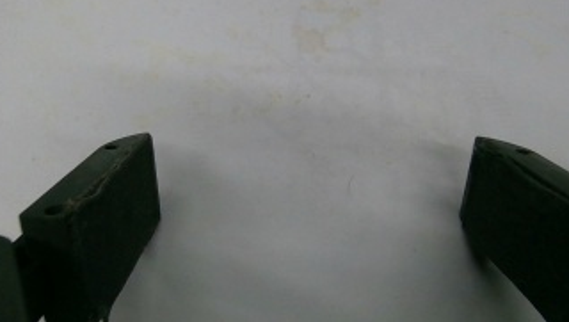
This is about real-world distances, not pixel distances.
Based on this photo, what's the distance between the point at x=525, y=246 and the point at x=56, y=82?

It comes to 13.2 centimetres.

Based on this photo, what's the distance between the point at x=187, y=196 and the point at x=544, y=223?

It comes to 8.1 centimetres.

Based on this photo, what's the distance between the point at x=459, y=257 and the point at x=372, y=264?

It comes to 2.3 centimetres.

For this image, determine the depth of the point at x=116, y=6.

The camera is 13.3 centimetres from the point at x=116, y=6.

Can you tell me which is farther away, the point at x=459, y=257 or the point at x=525, y=246?

Farther: the point at x=459, y=257

